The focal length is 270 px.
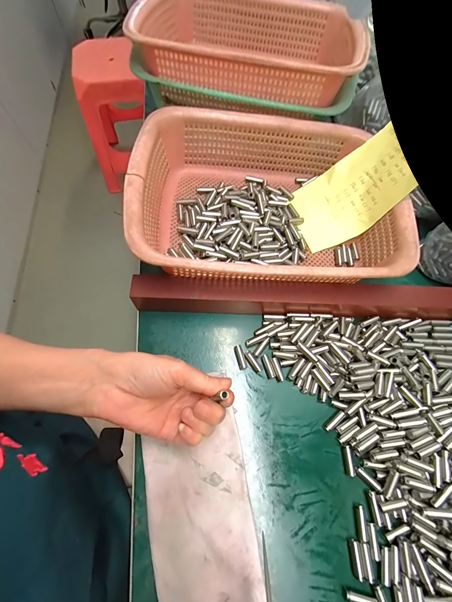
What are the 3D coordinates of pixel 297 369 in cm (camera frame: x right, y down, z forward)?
(7.3, 7.0, 27.8)

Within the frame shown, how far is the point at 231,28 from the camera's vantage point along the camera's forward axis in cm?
43.9

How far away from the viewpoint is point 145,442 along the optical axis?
0.248 m

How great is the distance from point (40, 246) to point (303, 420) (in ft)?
5.312

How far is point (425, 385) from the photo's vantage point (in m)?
0.268

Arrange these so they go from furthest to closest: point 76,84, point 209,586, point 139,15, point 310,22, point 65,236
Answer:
point 65,236, point 76,84, point 310,22, point 139,15, point 209,586

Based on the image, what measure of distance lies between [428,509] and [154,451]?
237 mm

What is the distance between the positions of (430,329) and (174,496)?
317 millimetres

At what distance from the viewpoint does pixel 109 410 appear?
0.681ft

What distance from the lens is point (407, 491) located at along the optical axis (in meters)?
0.239

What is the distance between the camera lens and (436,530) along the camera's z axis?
0.225 m

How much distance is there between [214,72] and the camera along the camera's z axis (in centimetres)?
32.7

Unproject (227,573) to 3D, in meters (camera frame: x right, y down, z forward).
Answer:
(0.001, 0.215, 0.214)

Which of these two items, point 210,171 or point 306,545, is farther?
point 210,171

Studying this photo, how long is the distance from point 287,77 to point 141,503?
1.526 ft

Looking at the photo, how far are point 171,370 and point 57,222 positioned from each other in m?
1.544

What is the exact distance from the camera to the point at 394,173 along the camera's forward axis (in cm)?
30.8

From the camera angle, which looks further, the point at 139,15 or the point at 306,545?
the point at 139,15

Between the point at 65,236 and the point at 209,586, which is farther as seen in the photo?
the point at 65,236

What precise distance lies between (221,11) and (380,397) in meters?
0.591

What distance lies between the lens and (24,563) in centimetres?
13.8

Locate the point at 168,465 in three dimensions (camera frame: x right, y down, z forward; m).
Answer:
(-0.051, 0.147, 0.241)

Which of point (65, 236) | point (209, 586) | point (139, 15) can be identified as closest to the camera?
point (209, 586)
